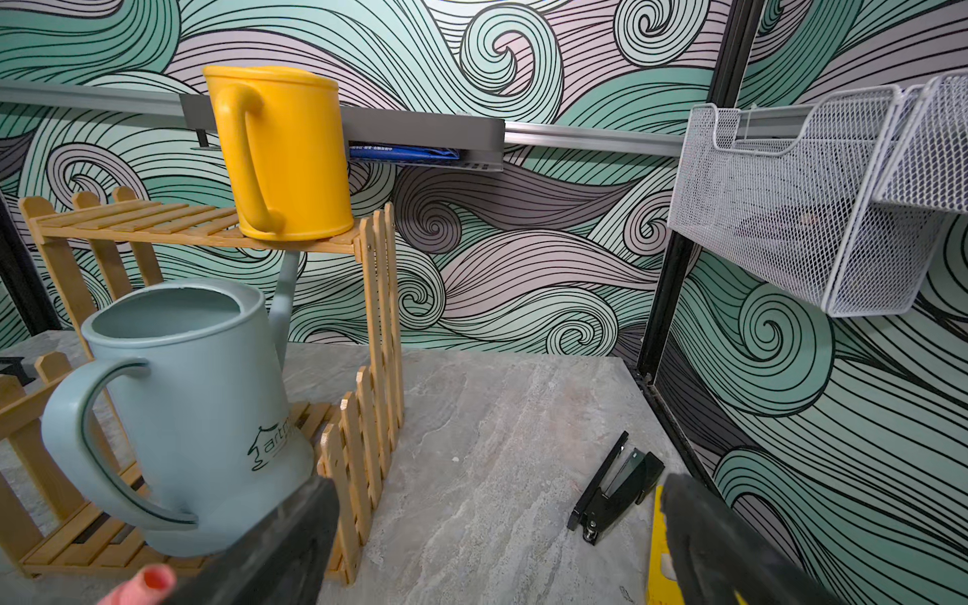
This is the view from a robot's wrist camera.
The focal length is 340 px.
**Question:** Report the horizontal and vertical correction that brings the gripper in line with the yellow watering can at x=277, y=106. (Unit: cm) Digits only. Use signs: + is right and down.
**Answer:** -16.2, -9.5

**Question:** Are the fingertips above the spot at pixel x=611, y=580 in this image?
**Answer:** yes

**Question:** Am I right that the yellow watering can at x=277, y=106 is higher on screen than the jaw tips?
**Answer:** yes

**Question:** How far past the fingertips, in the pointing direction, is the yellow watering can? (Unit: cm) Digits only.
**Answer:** 22.0

